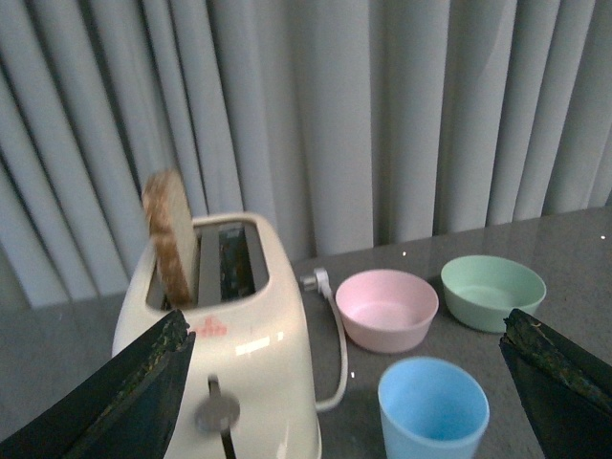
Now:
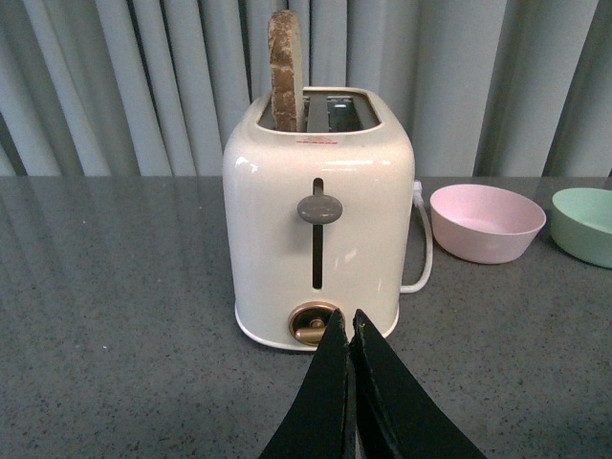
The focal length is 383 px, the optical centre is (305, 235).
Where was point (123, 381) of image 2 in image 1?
out of view
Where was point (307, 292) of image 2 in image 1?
out of view
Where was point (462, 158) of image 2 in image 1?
[360, 233]
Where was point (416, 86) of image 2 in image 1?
[306, 176]
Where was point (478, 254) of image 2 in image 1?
[387, 347]
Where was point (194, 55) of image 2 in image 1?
[76, 182]
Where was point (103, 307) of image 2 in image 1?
out of view
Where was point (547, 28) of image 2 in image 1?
[407, 118]
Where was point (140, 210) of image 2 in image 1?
[34, 358]
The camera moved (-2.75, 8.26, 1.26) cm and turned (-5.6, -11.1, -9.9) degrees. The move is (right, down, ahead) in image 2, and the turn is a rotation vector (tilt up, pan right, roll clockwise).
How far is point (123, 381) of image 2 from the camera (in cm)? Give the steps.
In image 1: out of view, so can't triangulate
Estimated depth: about 27.5 cm
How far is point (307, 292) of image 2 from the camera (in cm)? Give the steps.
In image 1: out of view, so can't triangulate
Estimated depth: about 25.3 cm
